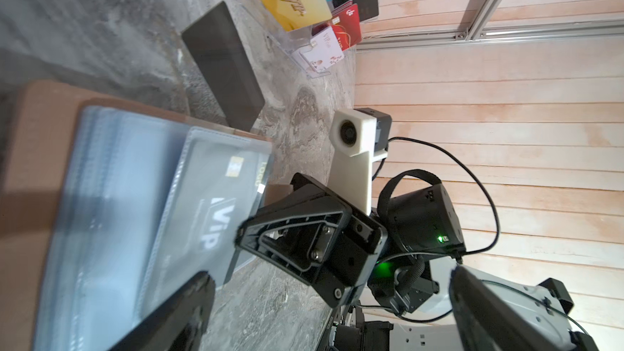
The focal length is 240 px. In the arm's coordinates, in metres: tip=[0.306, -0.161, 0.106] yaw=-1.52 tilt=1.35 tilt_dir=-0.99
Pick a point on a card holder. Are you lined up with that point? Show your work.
Card holder: pixel (116, 189)
Where the gripper would land if lowered vertically: (159, 261)
Offset right in the image: about -0.020 m
Offset up in the image: about 0.034 m
Image right, in the arm's axes = (cos(yaw), sin(yaw)) = (cos(-1.52), sin(-1.52)) = (0.051, -0.999)
Image up, in the arm's axes = (-sin(yaw), cos(yaw)) = (0.999, 0.051)
Move = offset right * image right + offset up * image up = -0.020 * (0.051, -0.999) + 0.034 * (0.999, 0.051) = (0.033, 0.022) m
Goal = tip + move = (0.306, -0.161) + (0.033, 0.022) = (0.339, -0.139) m
Length of the move = sqrt(0.033^2 + 0.022^2) = 0.040 m
Lined up (within 0.02 m)? 0.040 >= 0.02, so no
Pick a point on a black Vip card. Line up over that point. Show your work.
Black Vip card: pixel (216, 212)
Where the gripper would land if lowered vertically: (159, 261)
Offset right in the image: about 0.026 m
Offset up in the image: about 0.017 m
Image right, in the arm's axes = (cos(yaw), sin(yaw)) = (cos(-1.52), sin(-1.52)) = (0.051, -0.999)
Image up, in the arm's axes = (-sin(yaw), cos(yaw)) = (0.999, 0.051)
Move = offset right * image right + offset up * image up = 0.026 * (0.051, -0.999) + 0.017 * (0.999, 0.051) = (0.018, -0.025) m
Goal = tip + move = (0.306, -0.161) + (0.018, -0.025) = (0.324, -0.186) m
Length of the move = sqrt(0.018^2 + (-0.025)^2) = 0.031 m
Lined up before moving (within 0.02 m)? 0.031 >= 0.02, so no
